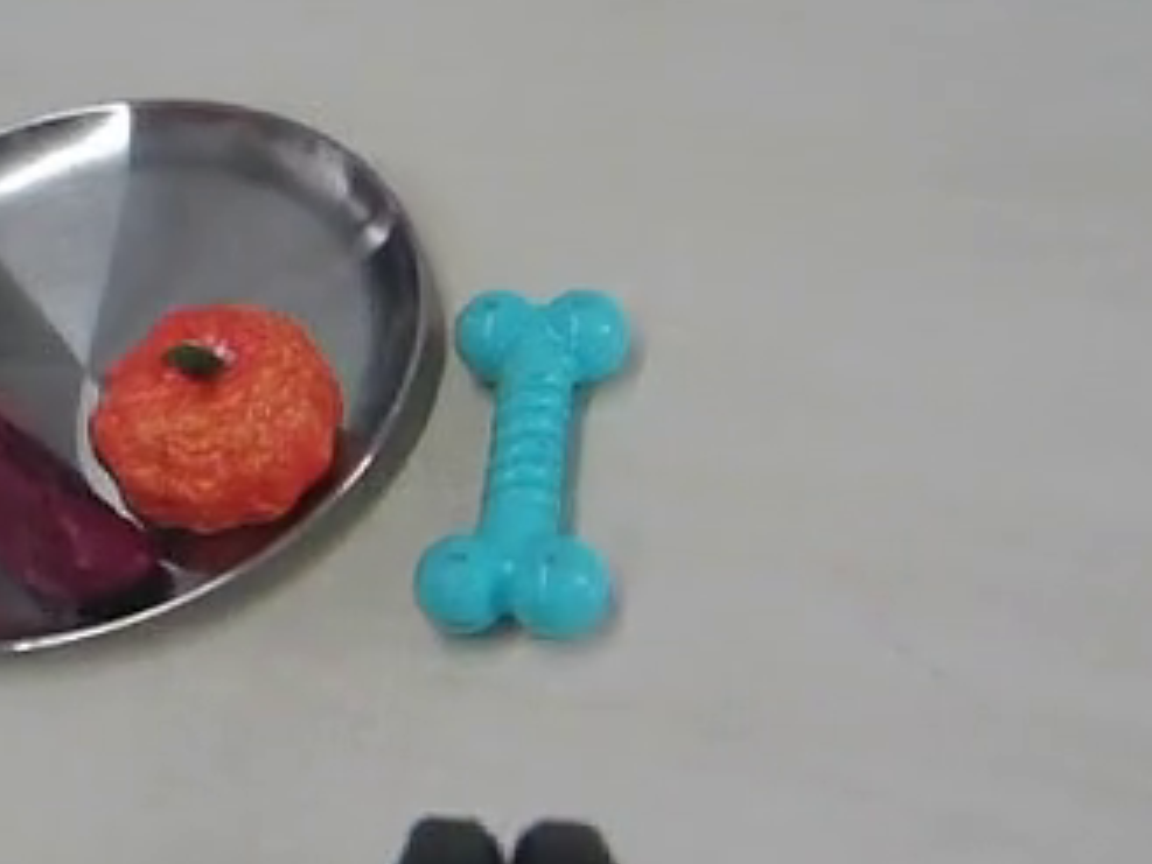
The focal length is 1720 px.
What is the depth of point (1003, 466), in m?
0.55
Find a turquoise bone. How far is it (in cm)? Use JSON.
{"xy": [530, 463], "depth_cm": 54.5}
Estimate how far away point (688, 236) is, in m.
0.63
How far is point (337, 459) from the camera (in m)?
0.58
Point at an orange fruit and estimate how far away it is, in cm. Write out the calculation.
Location: (215, 414)
Endpoints: (89, 419), (344, 419)
Size in the image = 344 − 89 = 255 px
Actual size ≈ 8.2 cm
Distance from the camera = focal length × actual size ÷ size in the image = 1720 × 8.2 ÷ 255 = 55.3 cm
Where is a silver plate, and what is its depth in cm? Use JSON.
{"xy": [138, 180], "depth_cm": 68.6}
